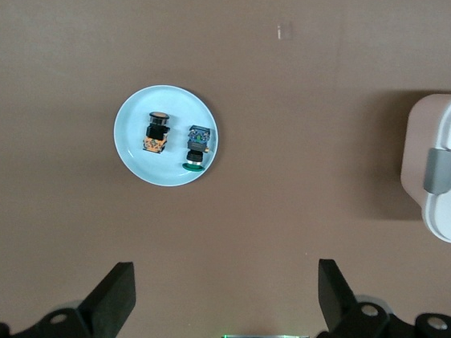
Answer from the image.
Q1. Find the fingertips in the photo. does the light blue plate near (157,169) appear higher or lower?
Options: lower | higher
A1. higher

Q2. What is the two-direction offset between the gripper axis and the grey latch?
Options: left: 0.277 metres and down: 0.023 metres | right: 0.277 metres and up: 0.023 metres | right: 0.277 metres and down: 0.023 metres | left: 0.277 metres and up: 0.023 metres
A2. right: 0.277 metres and up: 0.023 metres

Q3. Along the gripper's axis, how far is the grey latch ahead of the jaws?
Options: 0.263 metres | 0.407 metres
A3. 0.263 metres

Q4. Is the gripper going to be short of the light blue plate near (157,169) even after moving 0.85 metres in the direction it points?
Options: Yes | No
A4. No

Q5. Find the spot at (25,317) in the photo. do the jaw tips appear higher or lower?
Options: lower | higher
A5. higher

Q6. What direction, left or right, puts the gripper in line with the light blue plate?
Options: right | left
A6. left

